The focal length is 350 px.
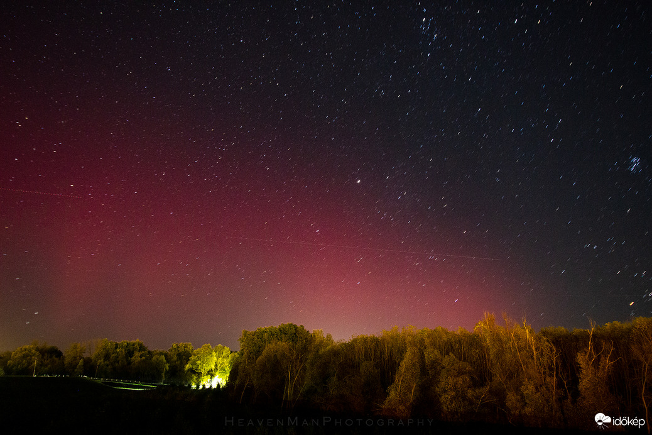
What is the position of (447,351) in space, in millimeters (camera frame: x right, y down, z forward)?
(17875, 19722, 51625)

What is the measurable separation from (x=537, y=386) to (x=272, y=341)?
31992mm

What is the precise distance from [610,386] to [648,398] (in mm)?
11491

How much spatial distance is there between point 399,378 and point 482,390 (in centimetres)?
768

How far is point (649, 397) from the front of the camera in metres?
28.0

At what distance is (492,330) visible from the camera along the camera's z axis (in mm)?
42875

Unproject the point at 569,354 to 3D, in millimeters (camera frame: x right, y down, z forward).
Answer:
(30921, 17355, 44594)

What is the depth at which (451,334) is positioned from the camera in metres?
59.2

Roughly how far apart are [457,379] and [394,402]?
6357 mm

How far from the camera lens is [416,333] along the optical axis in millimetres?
63406

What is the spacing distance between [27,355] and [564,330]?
103194mm

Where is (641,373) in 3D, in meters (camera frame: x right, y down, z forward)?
(28.69, 14.13, 31.91)

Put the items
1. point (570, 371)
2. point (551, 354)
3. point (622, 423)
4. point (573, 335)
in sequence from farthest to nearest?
point (573, 335), point (570, 371), point (551, 354), point (622, 423)

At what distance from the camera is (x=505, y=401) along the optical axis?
1232 inches

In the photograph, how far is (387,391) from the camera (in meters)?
36.9

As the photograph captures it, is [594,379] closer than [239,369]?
Yes

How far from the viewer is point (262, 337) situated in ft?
200

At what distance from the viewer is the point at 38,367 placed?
244 ft

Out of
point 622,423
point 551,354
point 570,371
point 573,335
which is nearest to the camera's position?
point 622,423

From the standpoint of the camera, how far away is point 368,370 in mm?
44594

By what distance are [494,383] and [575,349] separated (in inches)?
691

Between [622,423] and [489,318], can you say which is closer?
[622,423]
